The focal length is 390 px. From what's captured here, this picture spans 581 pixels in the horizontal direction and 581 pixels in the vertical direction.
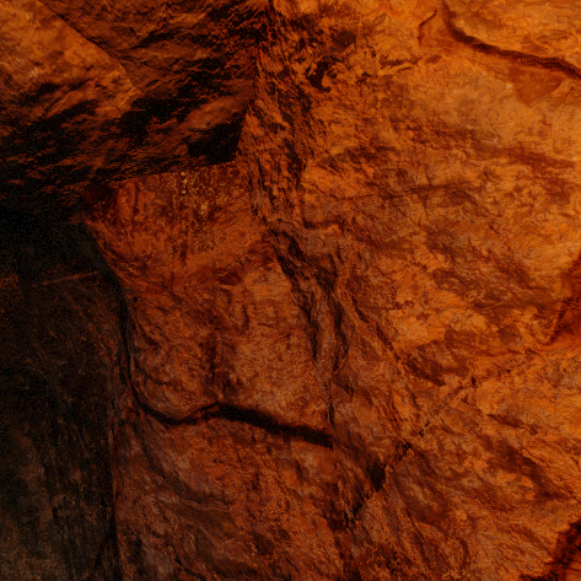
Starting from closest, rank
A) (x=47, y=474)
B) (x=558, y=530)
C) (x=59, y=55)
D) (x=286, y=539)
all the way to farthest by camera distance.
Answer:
(x=558, y=530) < (x=59, y=55) < (x=286, y=539) < (x=47, y=474)

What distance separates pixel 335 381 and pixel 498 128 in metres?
0.96

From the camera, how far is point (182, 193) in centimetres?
174

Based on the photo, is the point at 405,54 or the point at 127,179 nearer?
the point at 405,54

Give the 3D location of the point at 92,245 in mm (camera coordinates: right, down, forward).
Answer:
(-1089, -248, 2079)

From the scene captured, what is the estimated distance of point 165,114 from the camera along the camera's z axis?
1463mm

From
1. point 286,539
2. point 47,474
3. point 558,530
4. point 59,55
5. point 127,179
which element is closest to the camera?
point 558,530

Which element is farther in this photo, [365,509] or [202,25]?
[365,509]

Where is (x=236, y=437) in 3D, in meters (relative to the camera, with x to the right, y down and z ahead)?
(-0.23, 0.63, 1.64)

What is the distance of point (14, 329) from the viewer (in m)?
2.46

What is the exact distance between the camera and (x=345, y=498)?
4.58 feet

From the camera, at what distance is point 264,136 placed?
1.59 m

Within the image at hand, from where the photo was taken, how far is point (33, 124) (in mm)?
1295

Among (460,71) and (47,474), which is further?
(47,474)

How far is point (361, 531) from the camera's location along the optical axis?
4.35ft

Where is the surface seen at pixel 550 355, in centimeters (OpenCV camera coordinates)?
(67, 17, 108)

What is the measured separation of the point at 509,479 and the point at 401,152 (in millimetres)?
1010

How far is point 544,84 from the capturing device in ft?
3.69

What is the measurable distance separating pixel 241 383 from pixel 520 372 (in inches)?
40.6

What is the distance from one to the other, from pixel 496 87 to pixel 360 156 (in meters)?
0.42

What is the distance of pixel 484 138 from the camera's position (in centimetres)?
119

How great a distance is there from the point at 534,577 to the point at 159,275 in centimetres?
163

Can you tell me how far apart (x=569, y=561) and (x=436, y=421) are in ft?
1.39
